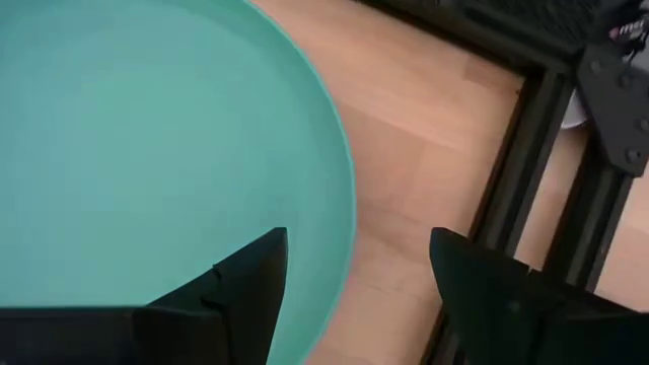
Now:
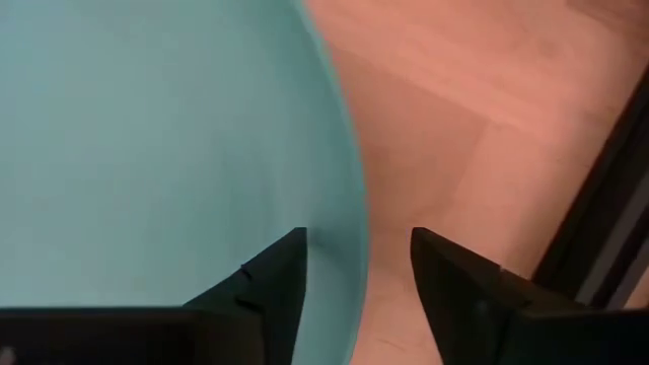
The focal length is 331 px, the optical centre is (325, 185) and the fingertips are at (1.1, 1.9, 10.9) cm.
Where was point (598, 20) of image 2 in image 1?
[483, 86]
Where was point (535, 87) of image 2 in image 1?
[453, 122]
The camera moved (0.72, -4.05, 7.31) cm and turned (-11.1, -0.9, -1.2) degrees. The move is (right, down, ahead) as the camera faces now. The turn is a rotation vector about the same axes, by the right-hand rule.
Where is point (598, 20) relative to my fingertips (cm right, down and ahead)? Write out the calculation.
Match in image 1: (483, 86)
Lens distortion: small
With the camera's turn undone = (483, 86) rotated by (11.1, 0.9, 1.2) degrees = (506, 14)
Shift in x = 506 - 598 = -92 px
Pixels from centre = 506 - 325 = 181 px
Depth = (focal length · move right - pixels from centre · move ahead) / shift = (331 · 0.72 - 181 · 7.31) / (-92) = (238.32 - 1323.11) / (-92) = -1084.79 / (-92) = 11.8 cm
Right of the camera ≈ 9.9 cm
Down from the camera ≈ -6.0 cm
From the fingertips = (right, down, depth) - fingertips = (9.9, -6.0, 11.8) - (1.1, 1.9, 10.9) = (8.8, -7.9, 0.9) cm
If I closed now, would that point be between the fingertips? no
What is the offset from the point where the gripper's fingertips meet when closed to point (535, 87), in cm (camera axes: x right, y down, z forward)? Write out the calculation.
Match in image 1: (453, 122)
Lens distortion: small
With the camera's turn undone = (453, 122) rotated by (11.1, 0.9, 1.2) degrees = (469, 54)
Shift in x = 469 - 535 = -66 px
Pixels from centre = 469 - 325 = 144 px
Depth = (focal length · move right - pixels from centre · move ahead) / shift = (331 · 0.72 - 144 · 7.31) / (-66) = (238.32 - 1052.64) / (-66) = -814.32 / (-66) = 12.3 cm
Right of the camera = (x - centre x) · depth / focal length = (535 - 325) · 12.3 / 331 = 7.8 cm
Down from the camera = (y - centre y) · depth / focal length = (87 - 185) · 12.3 / 331 = -3.6 cm
From the fingertips = (right, down, depth) - fingertips = (7.8, -3.6, 12.3) - (1.1, 1.9, 10.9) = (6.7, -5.5, 1.4) cm
If I closed now, would that point be between the fingertips? no
